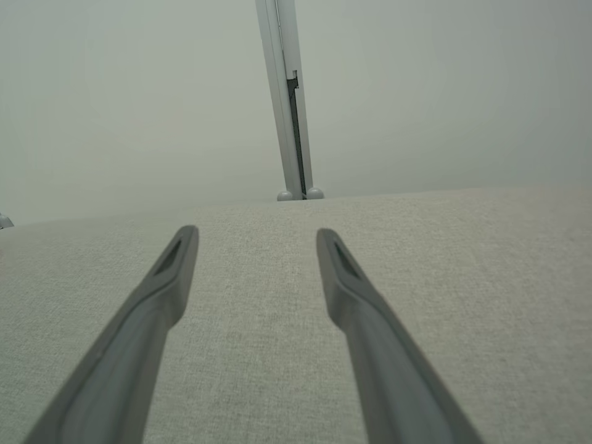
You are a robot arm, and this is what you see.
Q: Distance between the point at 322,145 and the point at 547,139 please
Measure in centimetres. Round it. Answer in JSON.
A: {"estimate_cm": 43}
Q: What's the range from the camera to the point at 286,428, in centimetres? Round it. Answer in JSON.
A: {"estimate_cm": 17}
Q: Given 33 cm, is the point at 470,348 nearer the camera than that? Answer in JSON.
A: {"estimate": true}
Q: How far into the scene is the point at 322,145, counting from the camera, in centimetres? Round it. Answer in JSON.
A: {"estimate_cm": 67}
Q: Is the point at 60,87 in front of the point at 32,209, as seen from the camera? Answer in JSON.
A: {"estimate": true}
